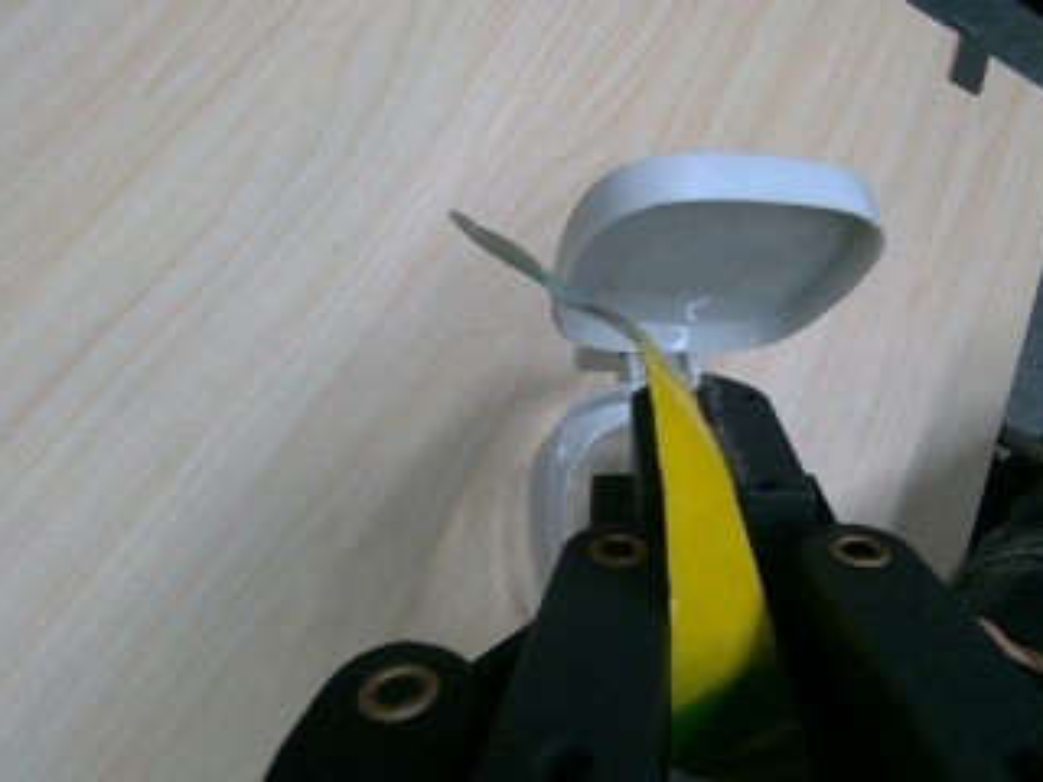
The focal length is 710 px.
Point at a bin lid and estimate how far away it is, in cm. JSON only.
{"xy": [721, 242], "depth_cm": 16.7}
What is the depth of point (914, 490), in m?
0.338
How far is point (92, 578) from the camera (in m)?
0.244
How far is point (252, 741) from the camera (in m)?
0.242
